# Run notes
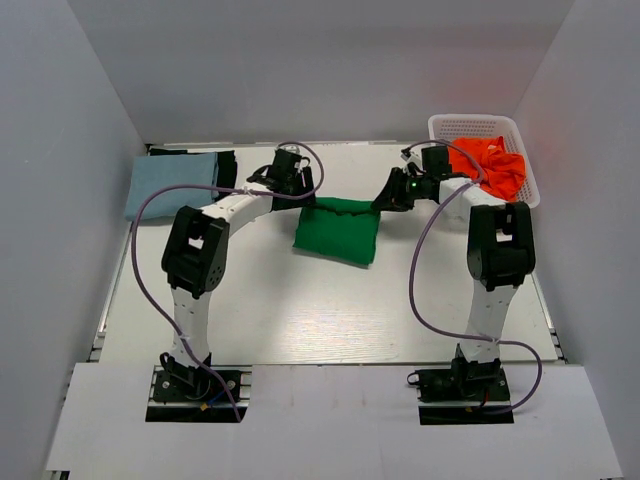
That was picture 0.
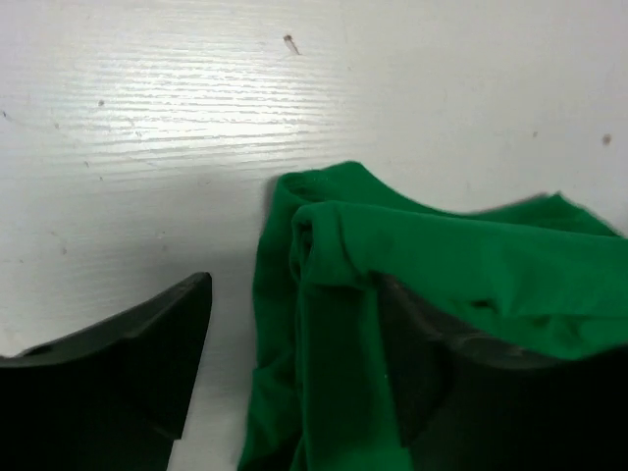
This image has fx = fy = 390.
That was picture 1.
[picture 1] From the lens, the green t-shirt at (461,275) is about 17.7 cm away.
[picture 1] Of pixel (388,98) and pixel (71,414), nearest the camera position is pixel (71,414).
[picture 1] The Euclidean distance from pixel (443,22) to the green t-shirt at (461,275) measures 13.1 cm.
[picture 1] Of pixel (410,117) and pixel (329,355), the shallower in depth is pixel (329,355).
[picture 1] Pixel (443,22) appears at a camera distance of 19.9 cm.
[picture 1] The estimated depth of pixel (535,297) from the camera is 18.9 cm.
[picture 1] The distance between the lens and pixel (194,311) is 12.7 cm.
